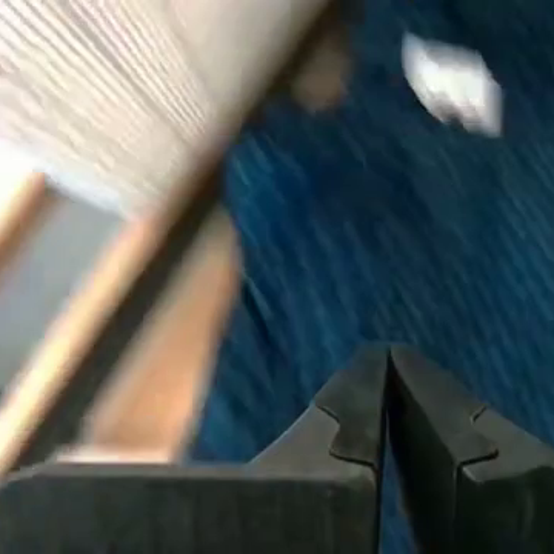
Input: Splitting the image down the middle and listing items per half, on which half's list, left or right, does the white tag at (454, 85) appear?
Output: Right.
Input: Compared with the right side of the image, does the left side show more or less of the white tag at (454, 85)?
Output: Less.
